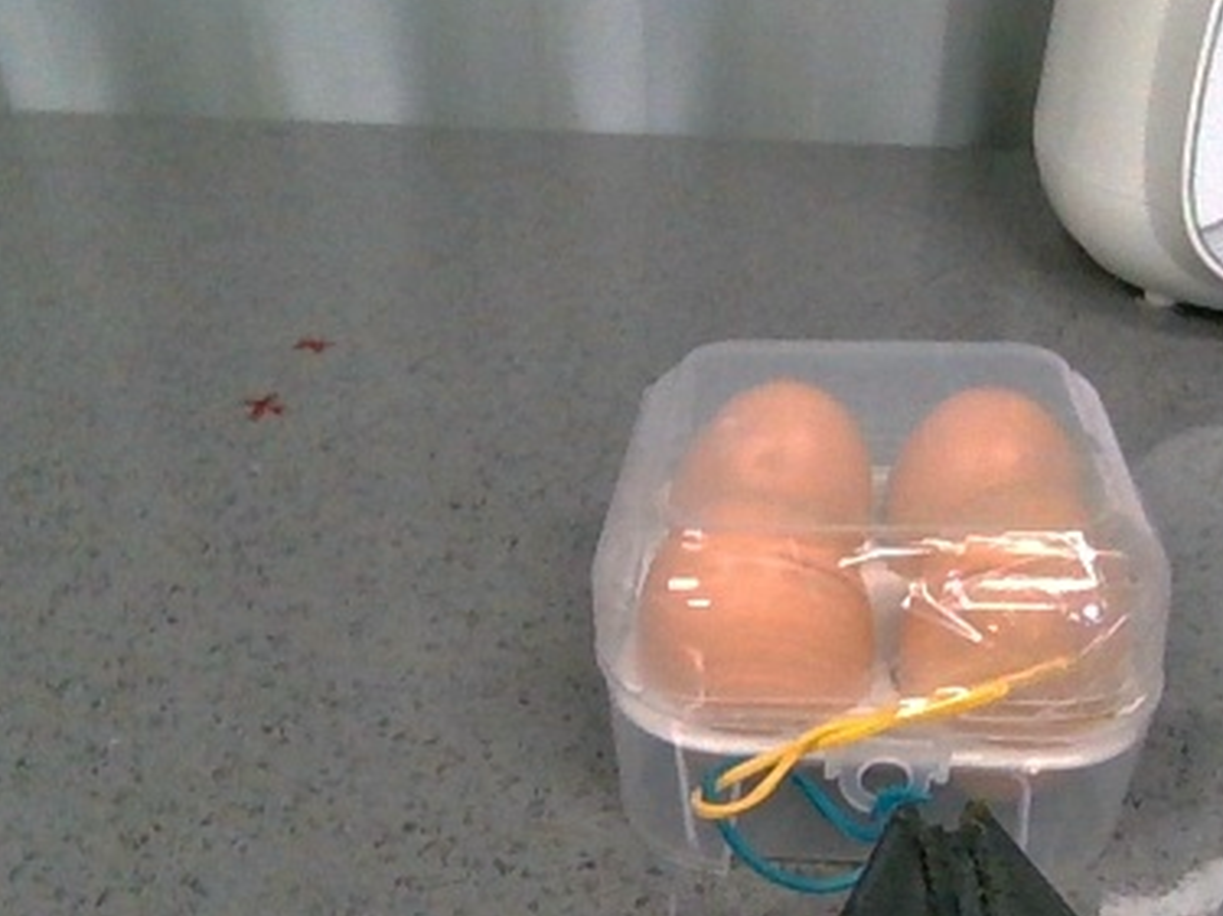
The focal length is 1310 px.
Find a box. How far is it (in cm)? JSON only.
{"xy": [852, 526], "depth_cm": 24.2}
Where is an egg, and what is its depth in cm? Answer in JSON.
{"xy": [781, 444], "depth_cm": 25.9}
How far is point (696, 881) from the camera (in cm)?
23.7
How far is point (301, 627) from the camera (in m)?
0.296
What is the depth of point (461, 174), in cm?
60.7
